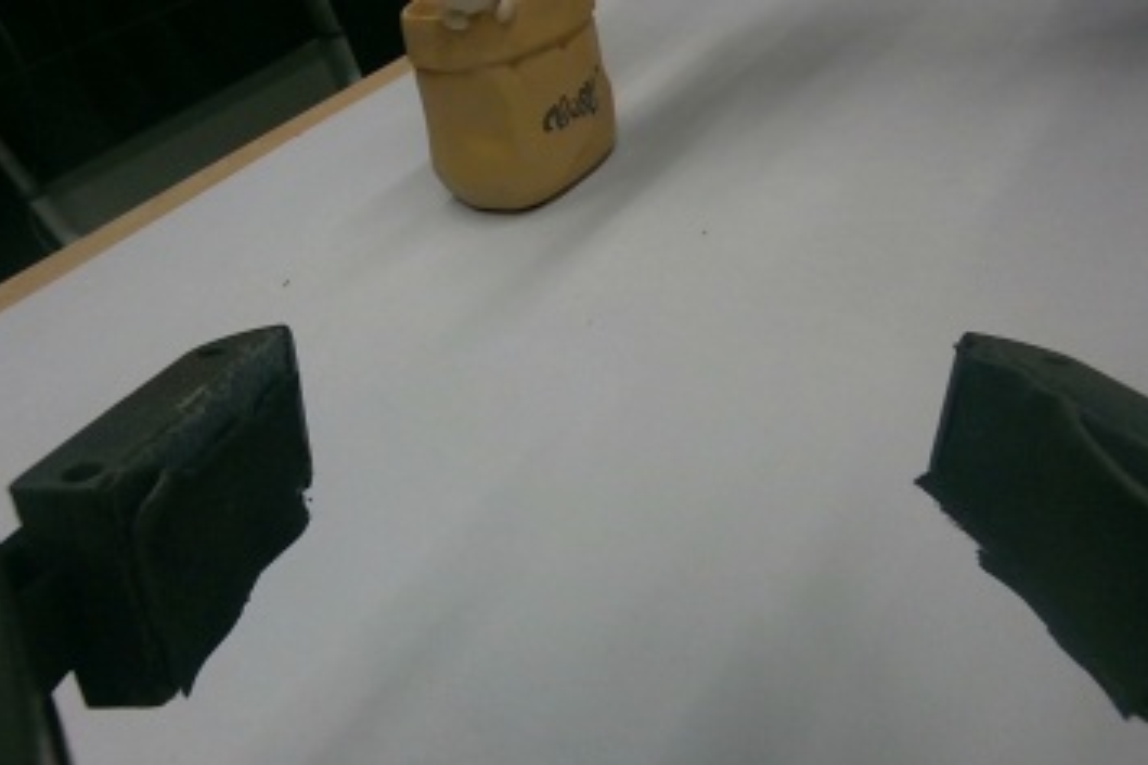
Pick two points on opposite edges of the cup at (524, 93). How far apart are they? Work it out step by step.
Real span ≈ 7.6 cm
Opposite edges: (428, 113), (607, 77)
Span in pixels = sqrt((607 - 428)^2 + (113 - 77)^2) = 183 px
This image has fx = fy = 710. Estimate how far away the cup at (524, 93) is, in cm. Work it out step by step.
Distance = focal length * real span / span in pixels = 710 * 7.6 / 183 = 29.5 cm
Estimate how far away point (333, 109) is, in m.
0.50
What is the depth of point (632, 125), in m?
0.34
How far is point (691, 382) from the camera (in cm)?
20.5
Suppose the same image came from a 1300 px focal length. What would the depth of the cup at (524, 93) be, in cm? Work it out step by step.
Distance = focal length * real span / span in pixels = 1300 * 7.6 / 183 = 54.0 cm
